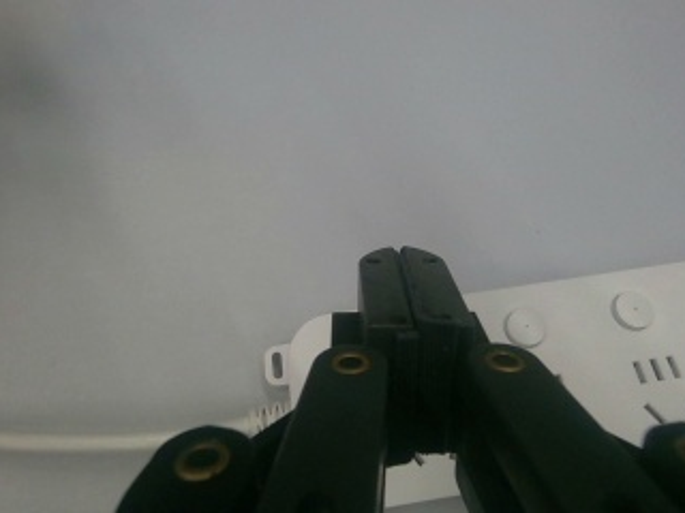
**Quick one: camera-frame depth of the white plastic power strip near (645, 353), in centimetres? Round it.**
About 16 cm.

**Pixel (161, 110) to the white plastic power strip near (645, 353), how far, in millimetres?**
Best guess: 254 mm.

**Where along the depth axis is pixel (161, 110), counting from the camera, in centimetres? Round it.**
Pixel (161, 110) sits about 26 cm away.

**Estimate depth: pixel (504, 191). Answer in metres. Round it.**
Roughly 0.23 m from the viewpoint.

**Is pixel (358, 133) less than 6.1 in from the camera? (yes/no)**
no

